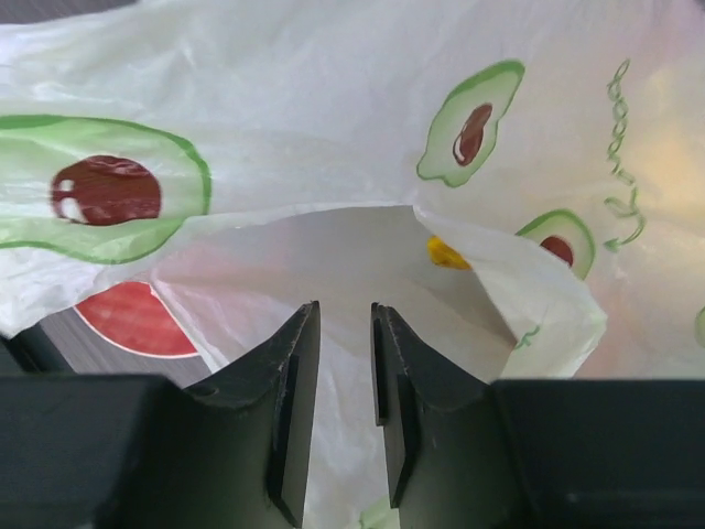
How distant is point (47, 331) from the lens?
15.80 inches

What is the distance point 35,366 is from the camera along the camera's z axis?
409 mm

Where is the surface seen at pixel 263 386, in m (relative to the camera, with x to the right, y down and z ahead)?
(-0.016, 0.022, 0.078)

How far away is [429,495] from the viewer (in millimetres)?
62

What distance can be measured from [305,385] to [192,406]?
7.3 centimetres

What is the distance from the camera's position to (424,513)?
6.8 cm

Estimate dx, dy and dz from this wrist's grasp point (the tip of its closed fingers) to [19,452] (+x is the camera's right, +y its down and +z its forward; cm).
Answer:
(-2.2, -0.4, -11.8)

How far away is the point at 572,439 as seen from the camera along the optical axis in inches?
1.23

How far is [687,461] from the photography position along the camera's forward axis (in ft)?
0.10

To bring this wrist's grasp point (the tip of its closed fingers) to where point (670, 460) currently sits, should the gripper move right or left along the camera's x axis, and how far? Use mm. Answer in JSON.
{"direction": "right", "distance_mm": 25}

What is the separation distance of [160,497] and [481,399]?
3.1 cm

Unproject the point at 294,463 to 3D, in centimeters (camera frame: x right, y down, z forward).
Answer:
(-1.3, 4.5, 9.7)

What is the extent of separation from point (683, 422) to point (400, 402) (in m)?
0.05

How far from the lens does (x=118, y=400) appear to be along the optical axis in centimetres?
3.4

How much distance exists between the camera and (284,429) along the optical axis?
3.28 inches

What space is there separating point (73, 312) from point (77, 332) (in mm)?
19

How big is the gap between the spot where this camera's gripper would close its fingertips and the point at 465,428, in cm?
10.7

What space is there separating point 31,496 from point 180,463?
1.6cm

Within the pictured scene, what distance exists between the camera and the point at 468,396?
0.243 feet

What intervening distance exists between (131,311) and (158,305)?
0.94 inches

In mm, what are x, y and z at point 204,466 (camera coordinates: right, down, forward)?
(-18, 24, 51)
